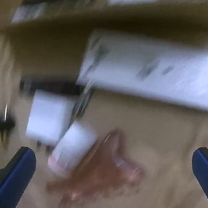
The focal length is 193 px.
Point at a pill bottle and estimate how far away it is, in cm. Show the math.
Location: (72, 148)
Edge pixels: (59, 140), (82, 159)
Apparent size = √((82 - 59)² + (159 - 140)²) = 30 px
Actual size ≈ 2.7 cm
Distance = focal length × actual size / apparent size = 193 × 2.7 / 30 = 17.4 cm
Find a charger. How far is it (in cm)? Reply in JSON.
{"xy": [49, 120], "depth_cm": 17.8}
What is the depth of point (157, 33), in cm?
17.6
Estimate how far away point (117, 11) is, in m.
0.12
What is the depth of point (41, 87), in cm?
20.2
